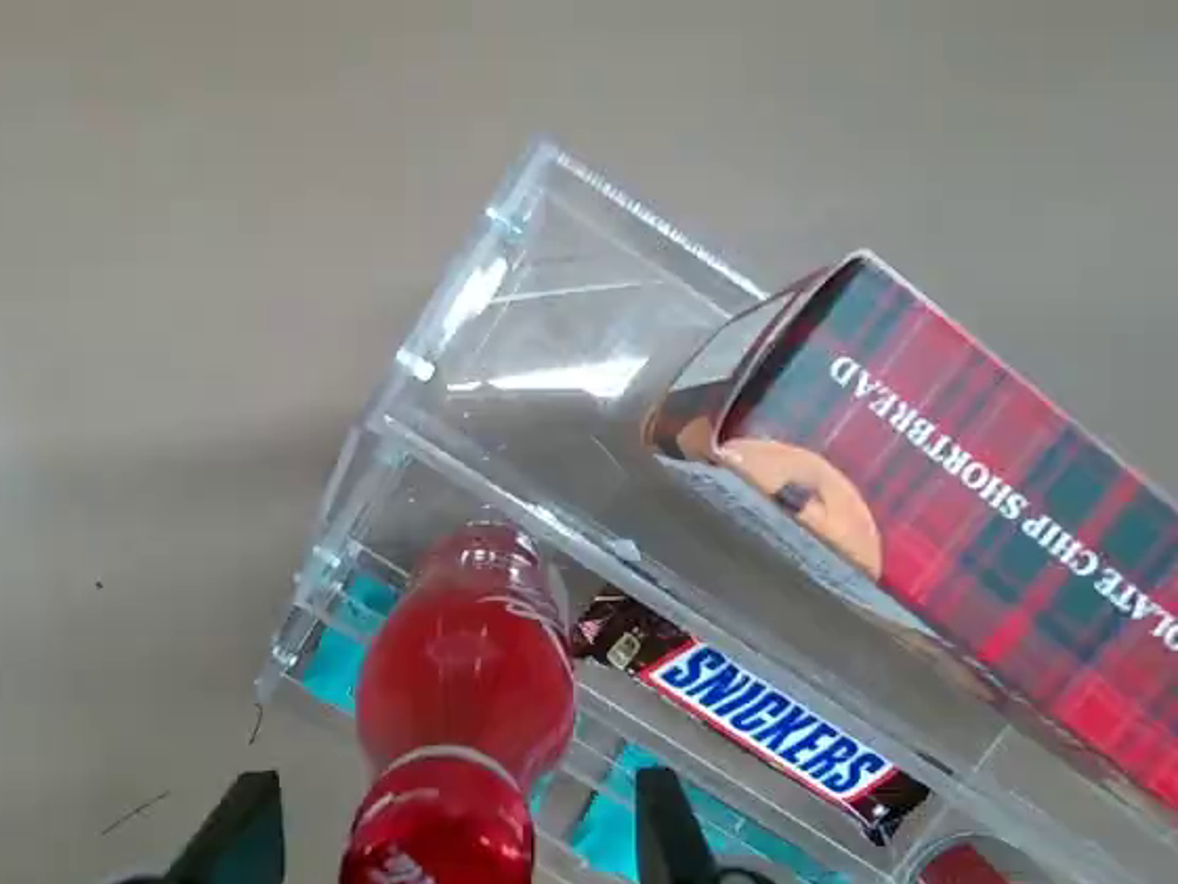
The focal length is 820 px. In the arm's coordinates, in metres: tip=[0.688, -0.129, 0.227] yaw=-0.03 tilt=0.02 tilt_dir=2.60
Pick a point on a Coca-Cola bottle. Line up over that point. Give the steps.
Coca-Cola bottle: pixel (448, 748)
Spot straight below the gripper: (464, 790)
Error right in the image ≈ -0.001 m
Error up in the image ≈ 0.019 m
Image right, in the arm's axes = (cos(yaw), sin(yaw)) = (cos(-0.03), sin(-0.03)) = (1.000, -0.030)
Image up, in the arm's axes = (-sin(yaw), cos(yaw)) = (0.030, 1.000)
Move = error right × image right + error up × image up = -0.001 × (1.000, -0.030) + 0.019 × (0.030, 1.000) = (0.000, 0.019) m
Target = tip + move = (0.688, -0.129) + (0.000, 0.019) = (0.688, -0.110) m
Distance to move = √(0.000² + 0.019²) = 0.019 m
Lined up already (within 0.02 m)? 0.019 < 0.02, so yes
